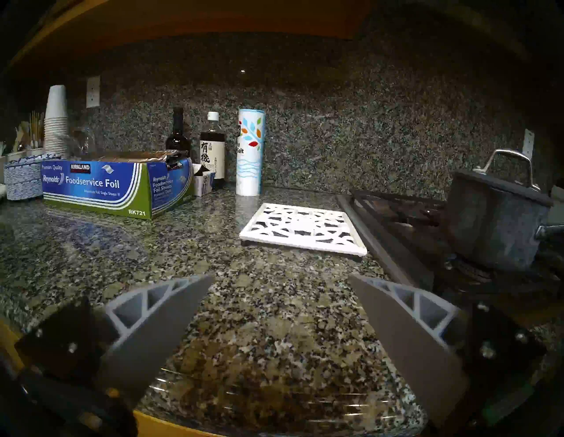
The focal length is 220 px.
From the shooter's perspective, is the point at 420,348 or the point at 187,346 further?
the point at 187,346

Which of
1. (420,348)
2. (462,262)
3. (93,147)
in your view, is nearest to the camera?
(420,348)

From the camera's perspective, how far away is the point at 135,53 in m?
0.562

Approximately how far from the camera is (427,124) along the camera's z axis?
23.48 inches

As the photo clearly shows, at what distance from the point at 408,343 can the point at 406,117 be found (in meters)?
0.716

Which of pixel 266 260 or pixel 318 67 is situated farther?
pixel 318 67

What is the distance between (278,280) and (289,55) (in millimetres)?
626

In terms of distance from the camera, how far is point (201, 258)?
0.850 feet

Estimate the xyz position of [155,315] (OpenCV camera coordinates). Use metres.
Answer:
(-0.043, 0.033, 0.068)

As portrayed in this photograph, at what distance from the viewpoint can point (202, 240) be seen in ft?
0.986

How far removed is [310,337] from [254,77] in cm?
66.6

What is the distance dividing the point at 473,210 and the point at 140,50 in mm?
930

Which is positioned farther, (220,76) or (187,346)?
(220,76)

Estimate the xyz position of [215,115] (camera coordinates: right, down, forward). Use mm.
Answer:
(-173, -275, 545)

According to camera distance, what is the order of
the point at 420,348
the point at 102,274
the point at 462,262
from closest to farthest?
the point at 420,348 < the point at 102,274 < the point at 462,262

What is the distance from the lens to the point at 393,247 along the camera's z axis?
1.000 feet

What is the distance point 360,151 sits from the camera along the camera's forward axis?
2.096 ft

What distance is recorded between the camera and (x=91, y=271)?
8.06 inches

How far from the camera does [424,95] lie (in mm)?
569

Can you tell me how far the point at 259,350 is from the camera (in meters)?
0.150

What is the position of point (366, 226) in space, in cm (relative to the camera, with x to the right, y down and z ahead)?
(16.3, 1.3, 40.3)

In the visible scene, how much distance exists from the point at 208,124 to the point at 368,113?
457mm

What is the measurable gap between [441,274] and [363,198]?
35.1 centimetres
